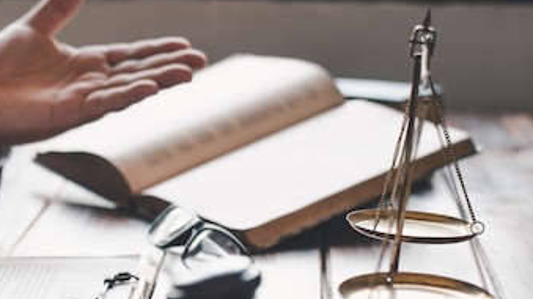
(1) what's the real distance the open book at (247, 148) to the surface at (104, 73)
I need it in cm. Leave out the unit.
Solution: 13.6
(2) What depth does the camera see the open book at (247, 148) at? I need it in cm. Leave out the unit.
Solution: 154.3
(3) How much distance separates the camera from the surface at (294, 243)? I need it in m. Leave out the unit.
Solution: 1.366
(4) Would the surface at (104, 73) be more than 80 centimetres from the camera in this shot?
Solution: yes
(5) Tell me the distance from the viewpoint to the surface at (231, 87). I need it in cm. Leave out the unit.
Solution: 164.7
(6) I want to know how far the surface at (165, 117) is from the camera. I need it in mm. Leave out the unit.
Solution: 1568
